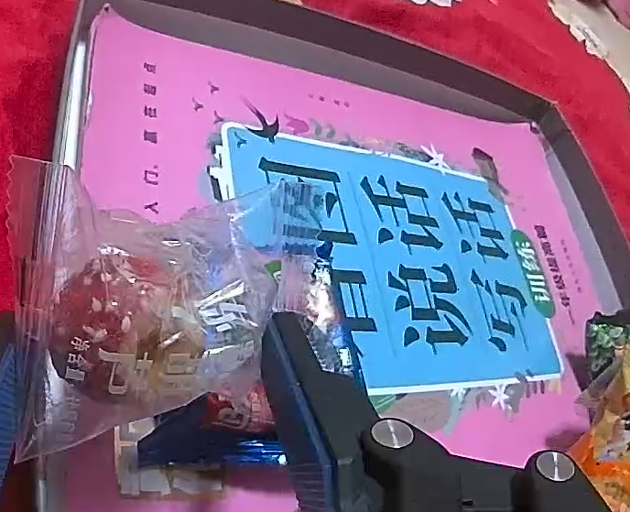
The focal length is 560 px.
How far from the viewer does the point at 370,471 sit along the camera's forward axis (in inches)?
3.23

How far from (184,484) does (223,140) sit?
0.445 ft

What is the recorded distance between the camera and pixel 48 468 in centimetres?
10.7

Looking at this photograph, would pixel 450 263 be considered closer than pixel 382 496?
No

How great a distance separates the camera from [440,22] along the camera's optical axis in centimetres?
37.3

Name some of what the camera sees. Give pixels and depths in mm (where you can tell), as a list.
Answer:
- blue wrapped snack [211,446]: 145 mm
- orange pack [622,421]
- red sesame snack [114,321]: 100 mm
- grey shallow box [330,29]: 273 mm

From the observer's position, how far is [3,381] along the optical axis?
0.282 feet

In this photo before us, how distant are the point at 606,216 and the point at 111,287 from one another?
0.312 meters

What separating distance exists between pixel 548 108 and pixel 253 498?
312 millimetres

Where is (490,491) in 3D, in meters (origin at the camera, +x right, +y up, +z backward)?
(0.030, -0.037, -0.082)

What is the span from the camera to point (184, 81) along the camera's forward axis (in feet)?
0.752

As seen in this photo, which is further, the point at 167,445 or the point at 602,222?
the point at 602,222

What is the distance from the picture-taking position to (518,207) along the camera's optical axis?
31.2 centimetres

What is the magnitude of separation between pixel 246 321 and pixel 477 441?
13.9 centimetres

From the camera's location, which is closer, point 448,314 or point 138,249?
point 138,249

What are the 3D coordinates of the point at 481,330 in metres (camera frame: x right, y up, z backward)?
(0.075, -0.033, -0.242)

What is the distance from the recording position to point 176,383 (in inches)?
4.18

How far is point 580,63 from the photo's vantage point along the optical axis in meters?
0.498
